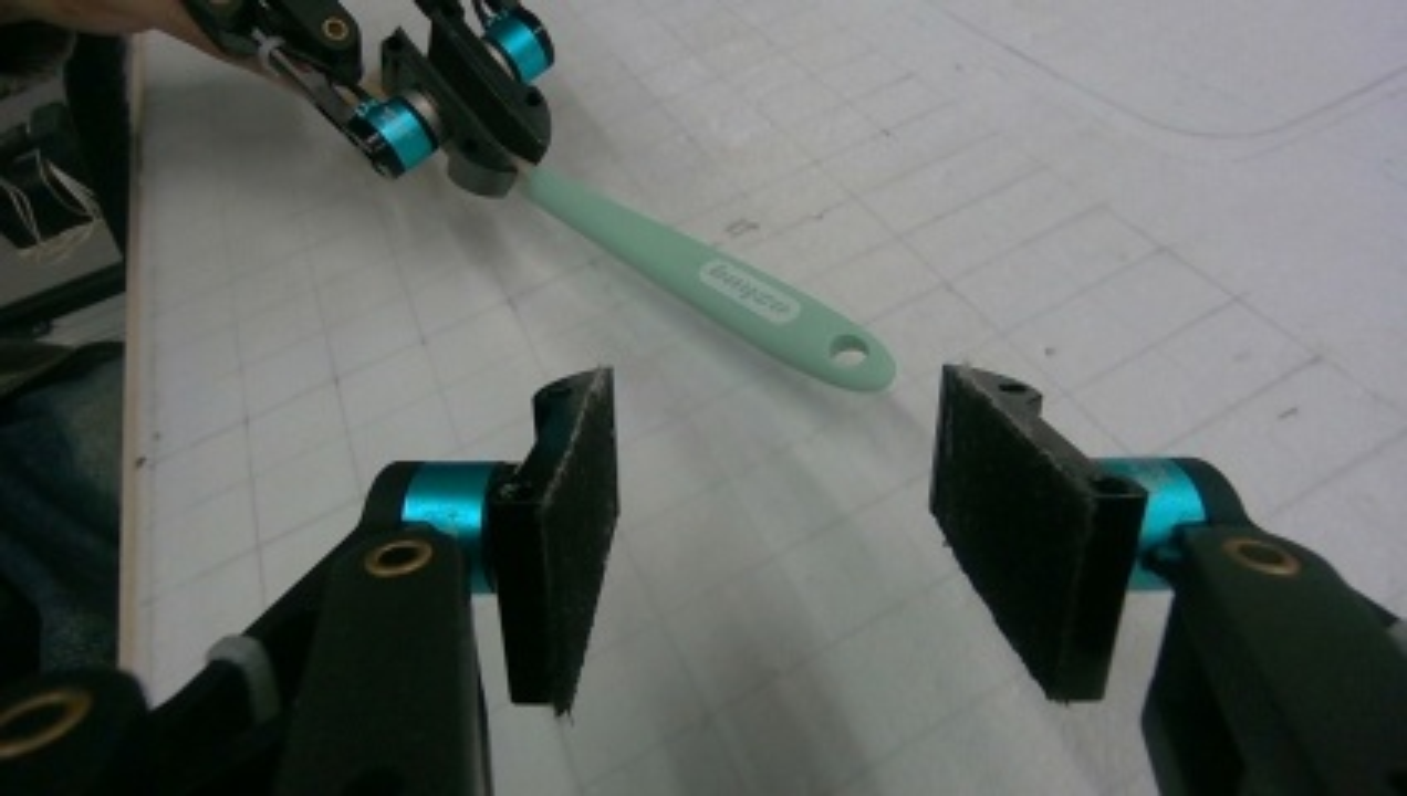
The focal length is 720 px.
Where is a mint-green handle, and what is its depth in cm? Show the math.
Pixel: (774, 316)
Endpoints: (697, 306), (722, 256)
Size in the image = sqrt((722 - 697)^2 + (306 - 256)^2) = 56 px
True size ≈ 1.2 cm
Distance from the camera = focal length * true size / size in the image = 720 * 1.2 / 56 = 15.4 cm
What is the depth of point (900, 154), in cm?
20.2
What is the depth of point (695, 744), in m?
0.120
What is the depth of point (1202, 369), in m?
0.148
